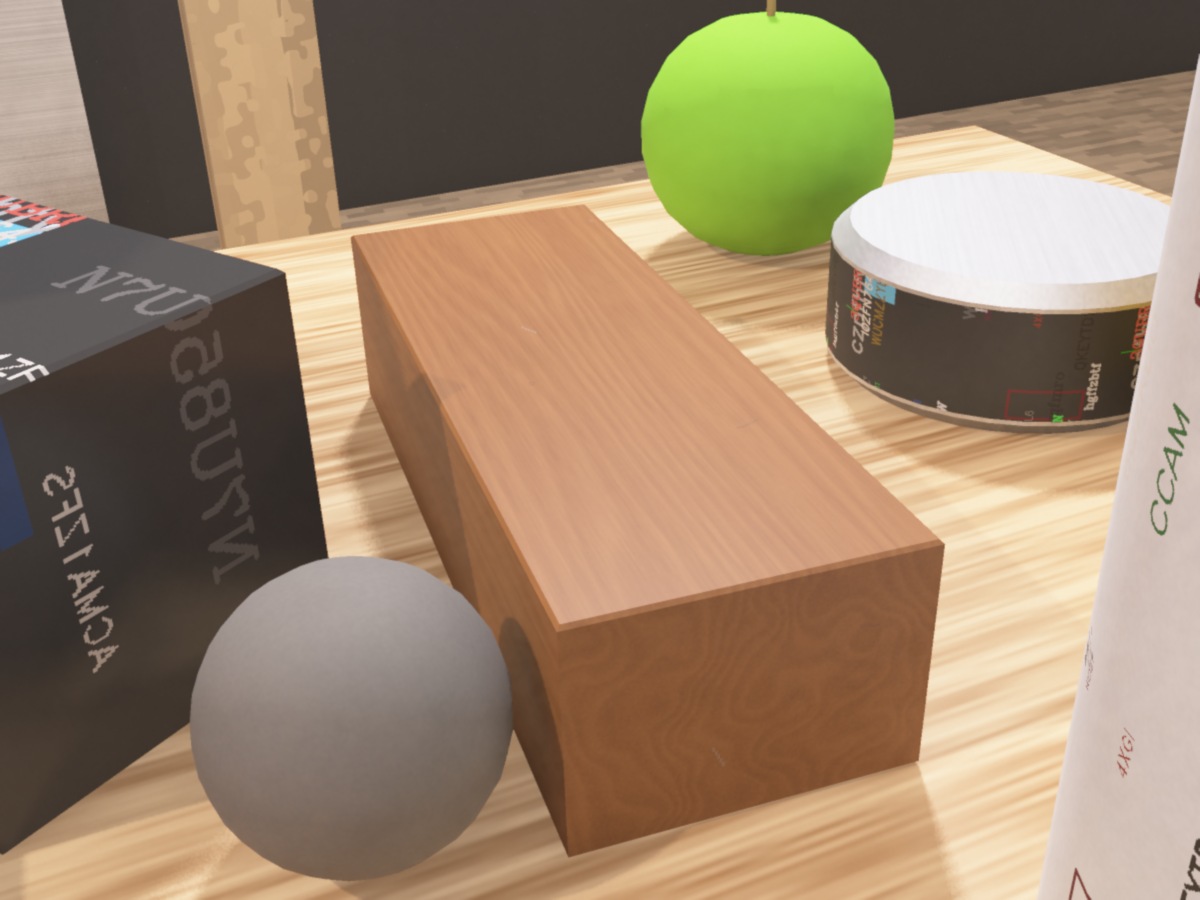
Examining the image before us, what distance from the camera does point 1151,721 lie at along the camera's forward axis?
0.113m

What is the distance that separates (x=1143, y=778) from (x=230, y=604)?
142mm

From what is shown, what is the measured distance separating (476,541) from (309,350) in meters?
0.145

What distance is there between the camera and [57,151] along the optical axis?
2073 mm

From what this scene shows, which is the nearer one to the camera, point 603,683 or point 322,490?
point 603,683

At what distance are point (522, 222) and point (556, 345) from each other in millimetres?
68

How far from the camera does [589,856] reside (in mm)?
182

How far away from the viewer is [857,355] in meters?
0.299

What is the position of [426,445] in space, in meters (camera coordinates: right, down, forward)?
(-0.032, -0.001, 0.239)

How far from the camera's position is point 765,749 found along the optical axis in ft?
0.605

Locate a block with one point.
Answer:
[643,528]

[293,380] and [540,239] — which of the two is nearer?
[293,380]

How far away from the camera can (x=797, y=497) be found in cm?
18.8

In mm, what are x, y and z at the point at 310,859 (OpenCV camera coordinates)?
(-36, 51, 162)

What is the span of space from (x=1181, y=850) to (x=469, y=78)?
8.681 ft

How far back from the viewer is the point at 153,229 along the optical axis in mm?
2484

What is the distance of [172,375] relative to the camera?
0.187 metres

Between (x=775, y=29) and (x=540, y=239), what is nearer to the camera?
(x=540, y=239)
